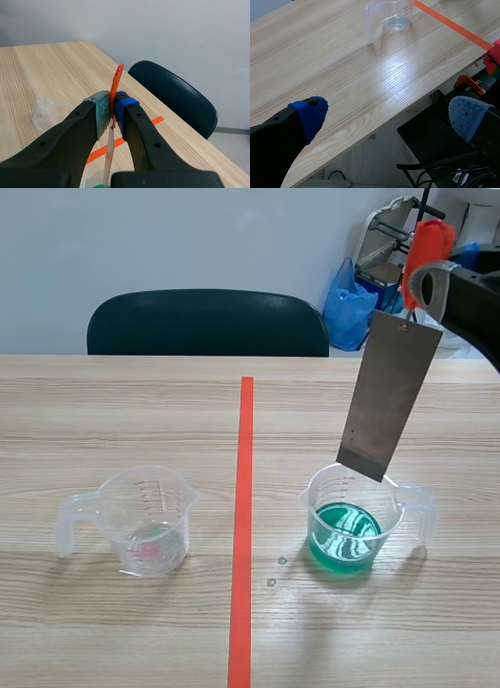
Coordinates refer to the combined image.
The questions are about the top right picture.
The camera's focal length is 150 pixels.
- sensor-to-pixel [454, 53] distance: 33.2 centimetres
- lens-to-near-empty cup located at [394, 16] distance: 34.7 centimetres
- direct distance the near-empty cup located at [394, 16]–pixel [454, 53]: 15.6 centimetres
